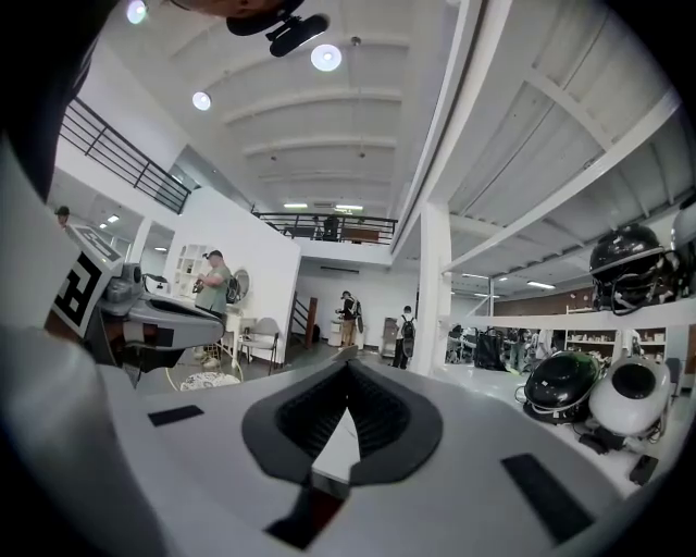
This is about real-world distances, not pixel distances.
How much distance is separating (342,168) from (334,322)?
5.292 meters

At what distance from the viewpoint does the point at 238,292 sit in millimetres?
2319

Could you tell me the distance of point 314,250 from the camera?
4.169 meters

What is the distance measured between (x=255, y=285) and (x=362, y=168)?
204.72 inches

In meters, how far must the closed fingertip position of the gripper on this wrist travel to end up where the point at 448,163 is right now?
1.566

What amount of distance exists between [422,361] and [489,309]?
843 millimetres

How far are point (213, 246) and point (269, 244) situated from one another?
1.303m

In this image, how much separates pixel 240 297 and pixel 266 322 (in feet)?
2.067

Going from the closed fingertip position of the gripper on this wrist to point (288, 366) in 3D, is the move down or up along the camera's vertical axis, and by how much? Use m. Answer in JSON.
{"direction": "down", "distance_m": 1.398}

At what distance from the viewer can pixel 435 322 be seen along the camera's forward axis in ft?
4.384

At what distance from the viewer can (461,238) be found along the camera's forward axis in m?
2.447

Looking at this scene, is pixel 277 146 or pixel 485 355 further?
pixel 277 146

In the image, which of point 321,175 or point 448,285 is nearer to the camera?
point 448,285

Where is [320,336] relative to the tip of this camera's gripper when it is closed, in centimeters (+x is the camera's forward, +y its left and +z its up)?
(476.1, 91.1, -169.7)

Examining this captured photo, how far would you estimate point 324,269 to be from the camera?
5.179 metres

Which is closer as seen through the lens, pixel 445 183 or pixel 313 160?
pixel 445 183

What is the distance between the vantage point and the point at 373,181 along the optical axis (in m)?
5.660

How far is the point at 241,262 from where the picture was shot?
2.607 metres

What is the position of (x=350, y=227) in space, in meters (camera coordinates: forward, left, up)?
(4.614, -0.021, 1.513)

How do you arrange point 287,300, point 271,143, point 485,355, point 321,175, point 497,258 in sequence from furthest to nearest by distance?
point 321,175 → point 271,143 → point 287,300 → point 485,355 → point 497,258

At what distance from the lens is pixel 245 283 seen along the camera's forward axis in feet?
8.207

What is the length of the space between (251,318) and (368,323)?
3439 mm

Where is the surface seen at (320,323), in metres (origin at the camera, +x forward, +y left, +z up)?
(4.946, 0.922, -1.353)

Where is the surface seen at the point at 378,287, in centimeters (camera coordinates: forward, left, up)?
(507.5, -90.9, -24.0)

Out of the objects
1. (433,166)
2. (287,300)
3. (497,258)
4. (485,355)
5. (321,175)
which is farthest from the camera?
(321,175)

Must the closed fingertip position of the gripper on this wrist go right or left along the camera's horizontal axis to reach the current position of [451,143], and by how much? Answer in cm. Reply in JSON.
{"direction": "right", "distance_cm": 77.1}

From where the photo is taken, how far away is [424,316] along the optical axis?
136.8 cm
